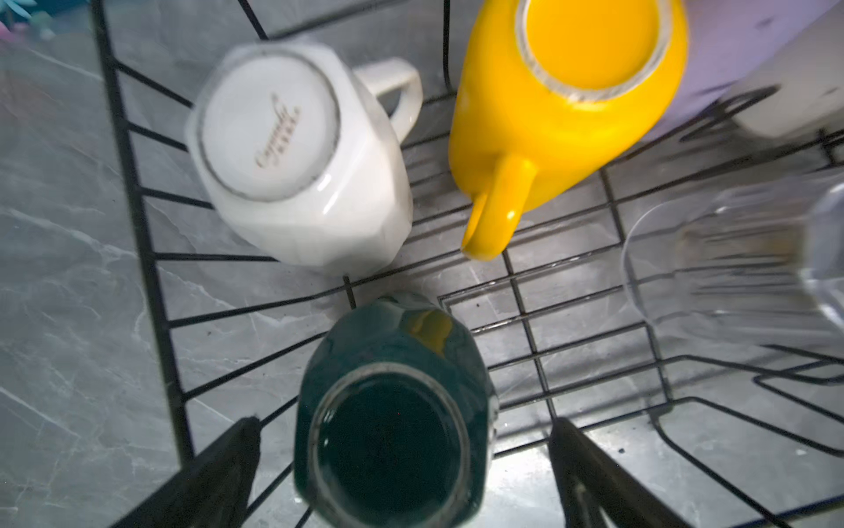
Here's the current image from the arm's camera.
Operator: Which side edge of the frame is the white mug located at <294, 138> farthest from: left or right?
A: left
B: right
Robot: B
Operator: If the gripper's lateral error is its position minus the yellow mug located at <572, 68>'s, with rightward positive in the camera view, is that error positive or negative?
A: negative
B: positive
Robot: A
Operator: Would telling the robot to swing its gripper leftward in the camera frame send it away from it or toward it, with respect to the yellow mug located at <572, 68>?
A: away from it
B: toward it
Robot: A
